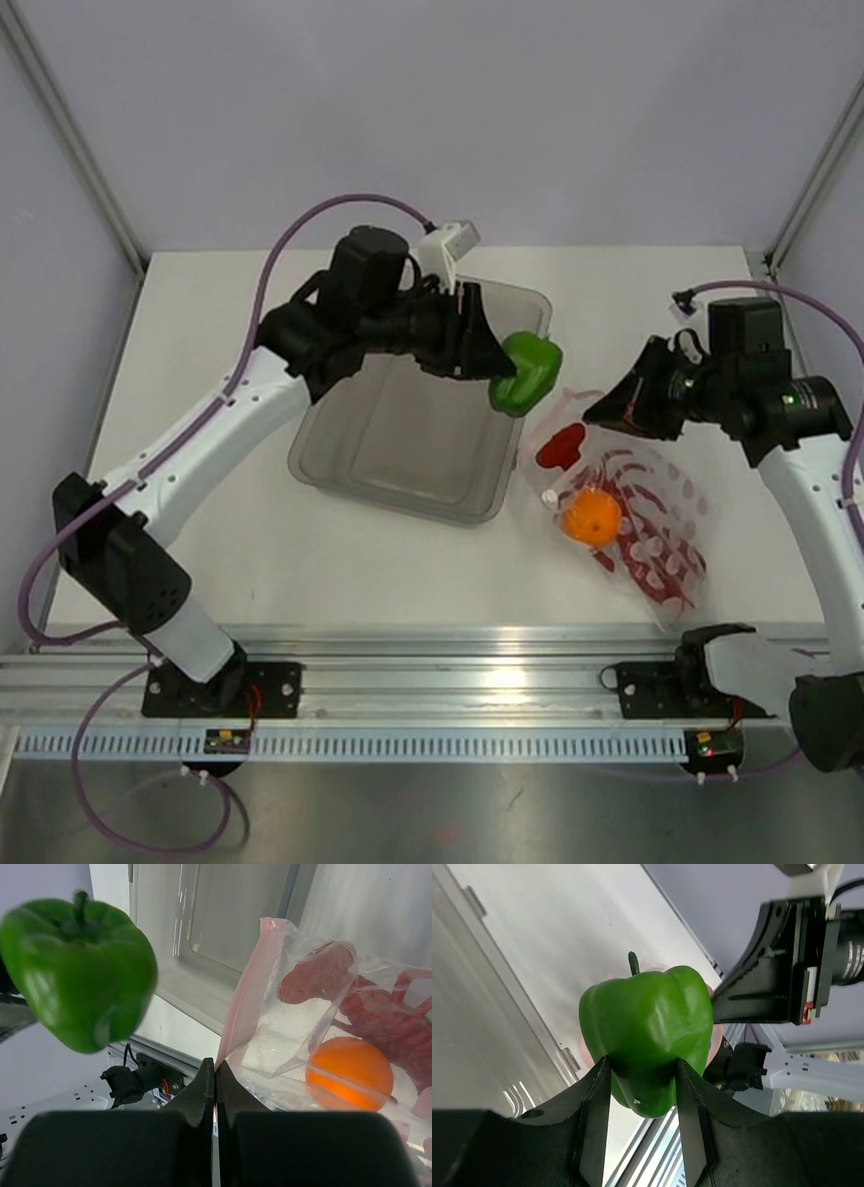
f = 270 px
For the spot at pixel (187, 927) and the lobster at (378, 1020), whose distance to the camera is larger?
The spot at pixel (187, 927)
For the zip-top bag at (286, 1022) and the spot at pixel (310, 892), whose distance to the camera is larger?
The spot at pixel (310, 892)
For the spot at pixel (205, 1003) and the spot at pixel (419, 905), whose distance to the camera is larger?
The spot at pixel (205, 1003)
